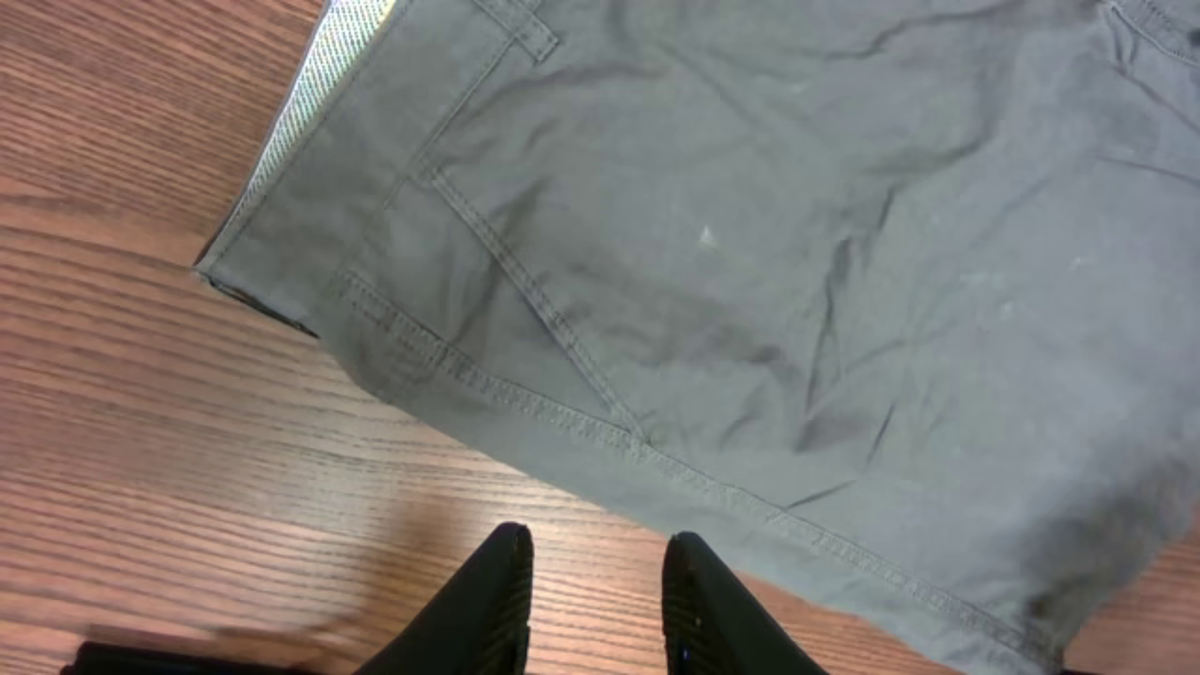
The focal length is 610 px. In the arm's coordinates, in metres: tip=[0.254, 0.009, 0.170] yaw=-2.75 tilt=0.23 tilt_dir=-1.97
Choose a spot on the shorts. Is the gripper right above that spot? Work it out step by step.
Shorts: pixel (752, 224)
Spot straight below the gripper: (537, 305)
Offset right in the picture ~ 0.092 m
Offset up in the picture ~ 0.032 m
Picture right, in the arm's axes = (cos(yaw), sin(yaw)) = (cos(-2.75), sin(-2.75)) = (-0.924, -0.382)
Picture up, in the arm's axes = (-sin(yaw), cos(yaw)) = (0.382, -0.924)
Move = offset right * picture right + offset up * picture up = 0.092 * (-0.924, -0.382) + 0.032 * (0.382, -0.924) = (-0.073, -0.065) m
Goal = tip + move = (0.254, 0.009) + (-0.073, -0.065) = (0.181, -0.056) m
Length of the move = sqrt((-0.073)**2 + (-0.065)**2) = 0.098 m
Lined up (within 0.02 m)? 0.098 >= 0.02, so no
